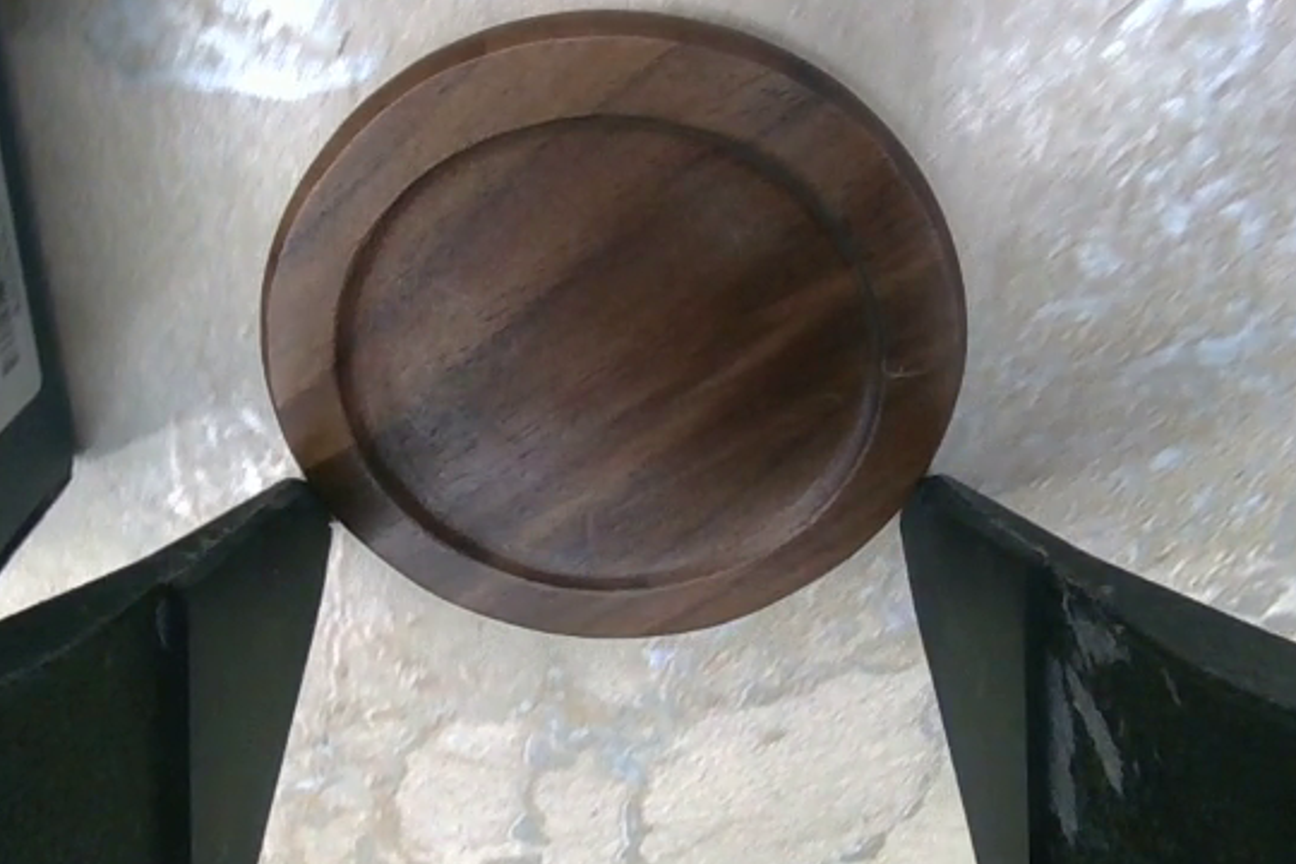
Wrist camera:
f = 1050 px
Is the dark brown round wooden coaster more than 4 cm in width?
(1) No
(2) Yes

(2)

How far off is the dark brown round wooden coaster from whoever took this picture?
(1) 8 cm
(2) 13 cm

(2)

